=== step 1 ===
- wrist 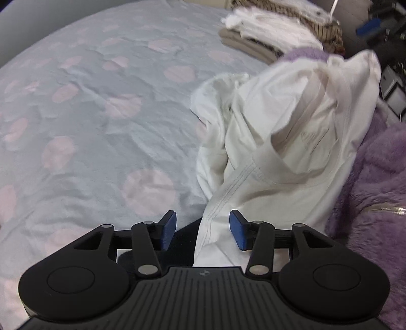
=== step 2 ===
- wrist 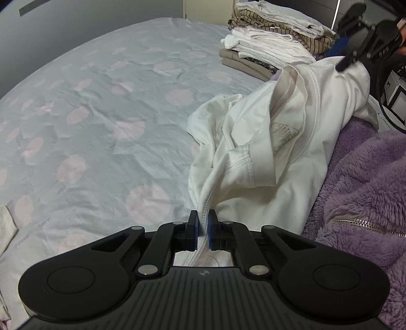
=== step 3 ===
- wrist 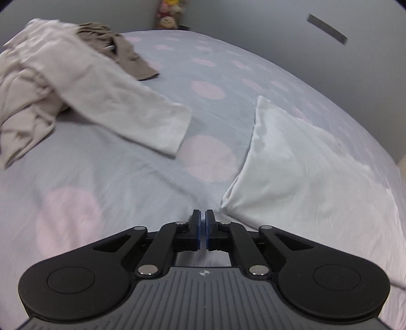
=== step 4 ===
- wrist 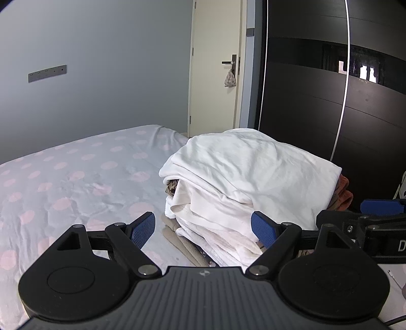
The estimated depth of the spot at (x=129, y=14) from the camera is 1.46 m.
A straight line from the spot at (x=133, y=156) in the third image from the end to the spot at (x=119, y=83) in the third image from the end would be 0.26 m long.
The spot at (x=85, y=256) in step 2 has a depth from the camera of 0.06 m.
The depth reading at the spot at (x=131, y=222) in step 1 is 0.21 m.
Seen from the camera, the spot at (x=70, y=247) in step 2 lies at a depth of 0.20 m.
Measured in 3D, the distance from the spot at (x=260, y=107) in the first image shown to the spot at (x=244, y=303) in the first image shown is 0.24 m.
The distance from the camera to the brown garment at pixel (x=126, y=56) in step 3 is 0.31 m.
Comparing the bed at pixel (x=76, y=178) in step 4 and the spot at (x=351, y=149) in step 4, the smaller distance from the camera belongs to the bed at pixel (x=76, y=178) in step 4.
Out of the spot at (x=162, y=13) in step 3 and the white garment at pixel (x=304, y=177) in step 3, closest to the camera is the white garment at pixel (x=304, y=177) in step 3.
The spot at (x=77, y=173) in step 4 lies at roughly 0.62 m from the camera.
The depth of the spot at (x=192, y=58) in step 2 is 0.50 m.
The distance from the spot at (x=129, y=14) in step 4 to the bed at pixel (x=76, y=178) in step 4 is 1.99 m.
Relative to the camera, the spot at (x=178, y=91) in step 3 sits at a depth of 0.30 m.
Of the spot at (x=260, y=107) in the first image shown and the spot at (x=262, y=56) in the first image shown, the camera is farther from the spot at (x=262, y=56) in the first image shown.
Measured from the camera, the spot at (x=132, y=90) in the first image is 0.30 m away.
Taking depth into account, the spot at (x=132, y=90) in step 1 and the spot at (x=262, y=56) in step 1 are 0.35 m apart.
